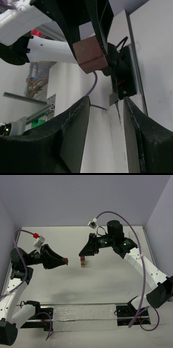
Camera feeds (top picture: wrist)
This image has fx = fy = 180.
Give the distance from the end effector fingertips to the held block at x=90, y=55.
A) 18.9 centimeters B) 7.0 centimeters C) 11.5 centimeters
=> B
